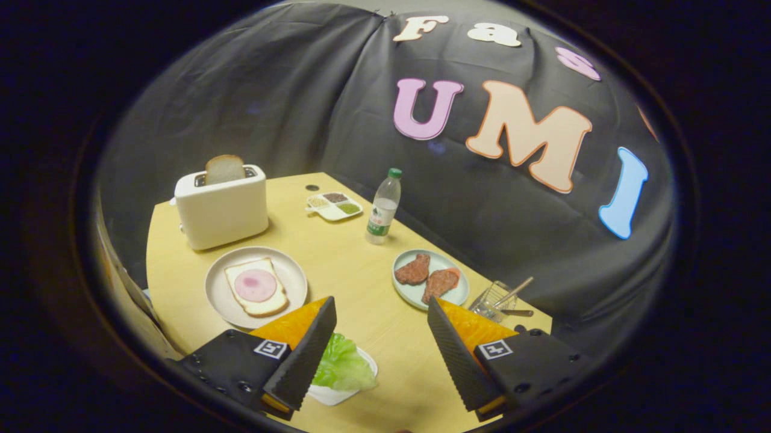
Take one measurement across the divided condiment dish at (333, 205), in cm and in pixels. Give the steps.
True size ~ 18.9 cm
Edge pixels: (306, 207), (362, 207)
Apparent size = 362 - 306 = 56 px
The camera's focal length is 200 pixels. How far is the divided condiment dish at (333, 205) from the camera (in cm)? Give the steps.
Distance from the camera = focal length * true size / apparent size = 200 * 18.9 / 56 = 67.5 cm
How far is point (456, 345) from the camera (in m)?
0.077
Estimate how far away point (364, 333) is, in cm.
30.2
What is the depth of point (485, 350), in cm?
6.1
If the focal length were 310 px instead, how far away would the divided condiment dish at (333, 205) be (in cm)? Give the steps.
Distance from the camera = focal length * true size / apparent size = 310 * 18.9 / 56 = 104.6 cm
